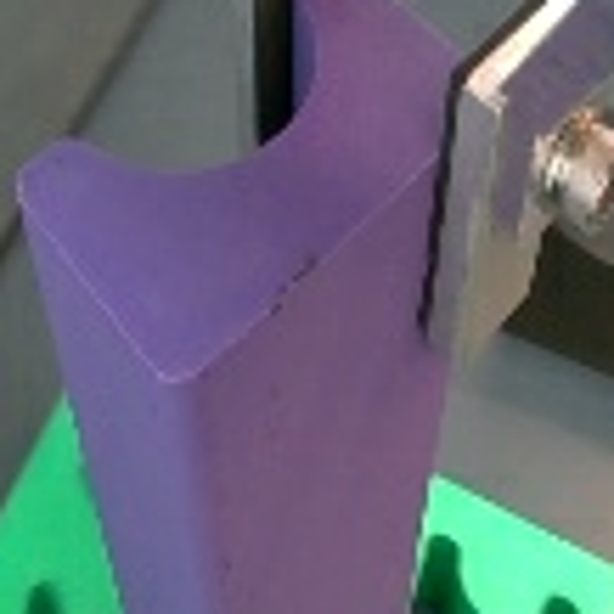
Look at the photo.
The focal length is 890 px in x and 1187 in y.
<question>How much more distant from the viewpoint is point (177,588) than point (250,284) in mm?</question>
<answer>33</answer>
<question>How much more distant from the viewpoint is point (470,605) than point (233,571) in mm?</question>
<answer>191</answer>
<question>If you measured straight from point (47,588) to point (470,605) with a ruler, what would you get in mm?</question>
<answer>160</answer>
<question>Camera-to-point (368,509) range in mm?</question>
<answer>170</answer>
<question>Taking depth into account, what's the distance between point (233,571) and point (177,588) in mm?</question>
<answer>12</answer>
